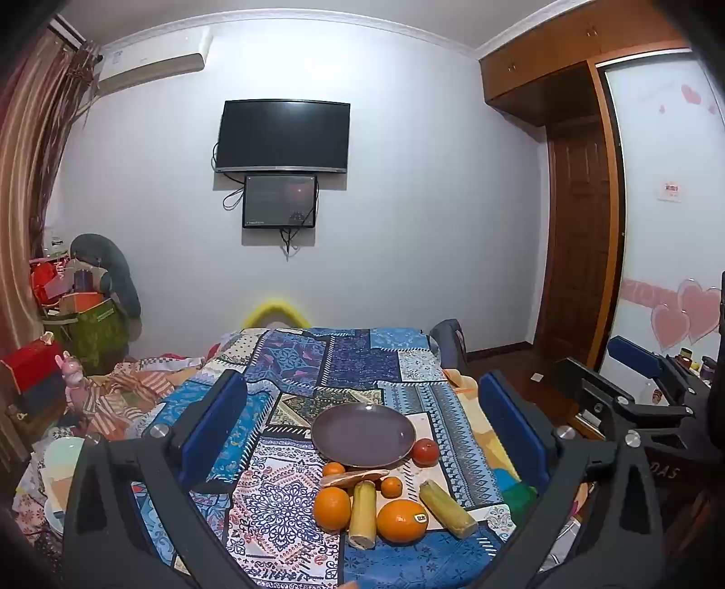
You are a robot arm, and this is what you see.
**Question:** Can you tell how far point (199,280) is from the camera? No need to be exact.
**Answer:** 138 cm

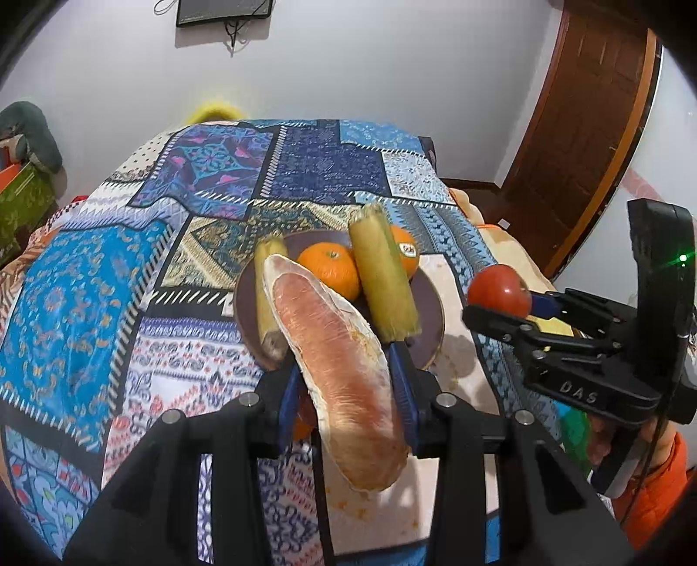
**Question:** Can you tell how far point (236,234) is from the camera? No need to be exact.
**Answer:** 30 cm

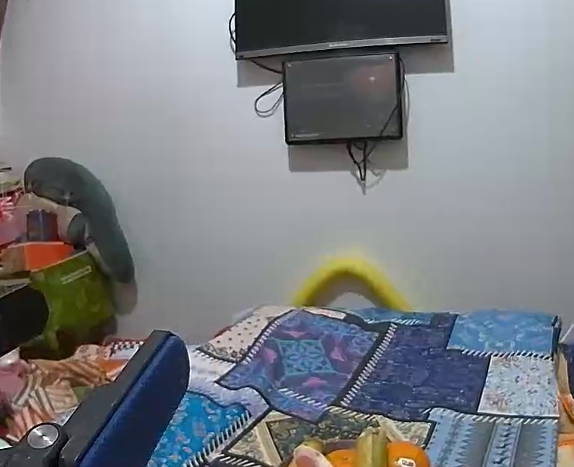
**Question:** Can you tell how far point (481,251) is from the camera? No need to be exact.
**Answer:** 150 cm

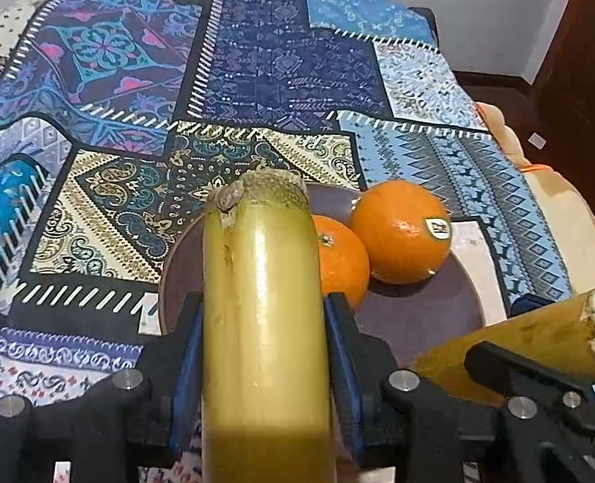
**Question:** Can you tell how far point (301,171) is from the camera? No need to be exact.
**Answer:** 33 cm

